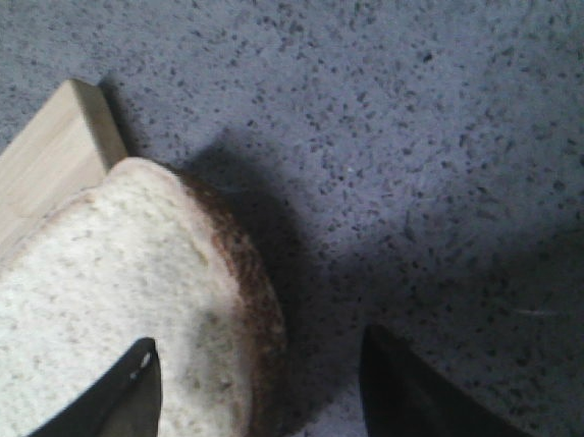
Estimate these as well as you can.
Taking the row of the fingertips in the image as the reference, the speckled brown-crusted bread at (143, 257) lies above it.
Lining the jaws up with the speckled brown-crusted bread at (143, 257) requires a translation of 1.4 inches left and 0.5 inches up.
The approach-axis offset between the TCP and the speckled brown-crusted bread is 1.5 inches.
